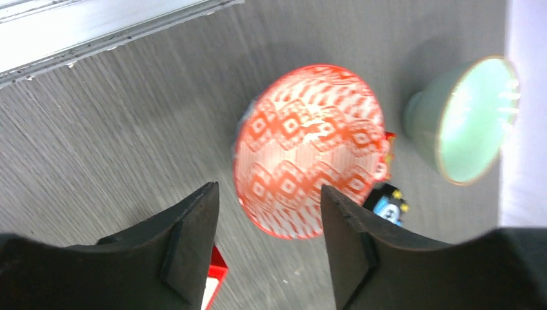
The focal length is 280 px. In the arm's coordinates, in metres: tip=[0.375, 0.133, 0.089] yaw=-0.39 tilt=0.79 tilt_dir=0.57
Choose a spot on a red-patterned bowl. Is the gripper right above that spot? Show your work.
Red-patterned bowl: pixel (312, 143)
Going straight down, the gripper lands at: (221, 159)
Error right in the picture ≈ 0.074 m
Error up in the picture ≈ 0.008 m
Picture right, in the arm's axes = (cos(yaw), sin(yaw)) = (cos(-0.39), sin(-0.39)) = (0.925, -0.380)
Picture up, in the arm's axes = (-sin(yaw), cos(yaw)) = (0.380, 0.925)
Move = error right * picture right + error up * picture up = 0.074 * (0.925, -0.380) + 0.008 * (0.380, 0.925) = (0.071, -0.021) m
New position = tip + move = (0.375, 0.133) + (0.071, -0.021) = (0.446, 0.112) m
Length of the move = sqrt(0.071^2 + (-0.021)^2) = 0.074 m
Lined up (within 0.02 m)? 0.074 >= 0.02, so no
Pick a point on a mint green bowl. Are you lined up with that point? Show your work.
Mint green bowl: pixel (460, 114)
Going straight down, the gripper lands at: (221, 159)
Error right in the picture ≈ 0.245 m
Error up in the picture ≈ 0.026 m
Picture right, in the arm's axes = (cos(yaw), sin(yaw)) = (cos(-0.39), sin(-0.39)) = (0.925, -0.380)
Picture up, in the arm's axes = (-sin(yaw), cos(yaw)) = (0.380, 0.925)
Move = error right * picture right + error up * picture up = 0.245 * (0.925, -0.380) + 0.026 * (0.380, 0.925) = (0.237, -0.069) m
New position = tip + move = (0.375, 0.133) + (0.237, -0.069) = (0.612, 0.064) m
Length of the move = sqrt(0.237^2 + (-0.069)^2) = 0.247 m
Lined up (within 0.02 m)? 0.247 >= 0.02, so no
